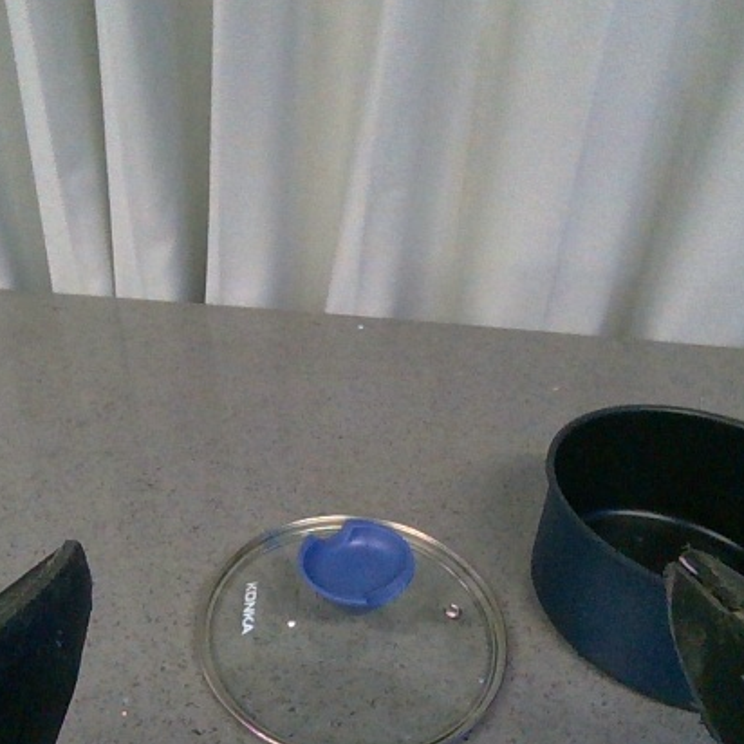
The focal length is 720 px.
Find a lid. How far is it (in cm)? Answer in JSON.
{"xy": [353, 643], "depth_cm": 39.1}
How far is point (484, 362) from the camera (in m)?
0.68
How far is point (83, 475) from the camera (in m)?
0.52
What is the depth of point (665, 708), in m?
0.36
